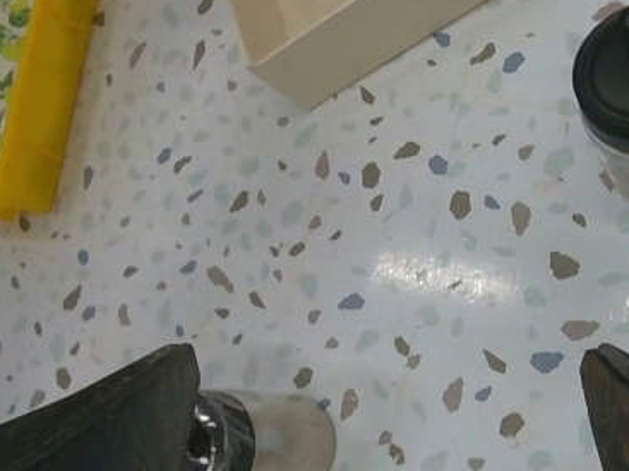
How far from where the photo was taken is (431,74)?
0.463 metres

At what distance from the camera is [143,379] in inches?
4.81

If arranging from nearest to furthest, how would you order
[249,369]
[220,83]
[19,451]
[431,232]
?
[19,451], [431,232], [249,369], [220,83]

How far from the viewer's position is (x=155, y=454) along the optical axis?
0.126 meters

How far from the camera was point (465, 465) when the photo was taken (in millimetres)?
383

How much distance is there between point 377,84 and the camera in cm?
48.4

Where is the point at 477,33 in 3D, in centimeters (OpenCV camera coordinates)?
(11.0, -13.6, 45.2)

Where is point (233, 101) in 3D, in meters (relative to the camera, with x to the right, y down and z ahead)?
(-0.062, -0.106, 0.554)

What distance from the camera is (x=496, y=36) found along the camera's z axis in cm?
44.3

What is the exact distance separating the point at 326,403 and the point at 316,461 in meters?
0.042

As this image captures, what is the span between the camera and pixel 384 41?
46.2cm

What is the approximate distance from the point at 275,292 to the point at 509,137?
19.4 cm

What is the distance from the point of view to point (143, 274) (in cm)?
56.0

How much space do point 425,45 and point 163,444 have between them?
1.299 ft

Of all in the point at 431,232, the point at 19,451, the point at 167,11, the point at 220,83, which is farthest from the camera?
the point at 167,11

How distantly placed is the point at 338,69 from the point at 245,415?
0.246 m

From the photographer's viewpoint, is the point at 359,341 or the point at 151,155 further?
the point at 151,155

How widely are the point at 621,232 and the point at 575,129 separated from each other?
0.071 meters

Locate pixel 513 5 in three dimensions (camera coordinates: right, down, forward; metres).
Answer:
(0.132, -0.152, 0.442)

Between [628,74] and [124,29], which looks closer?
[628,74]

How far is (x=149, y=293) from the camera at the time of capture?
55.1 cm

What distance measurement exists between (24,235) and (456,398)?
1.458 ft

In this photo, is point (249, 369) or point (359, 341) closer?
point (359, 341)
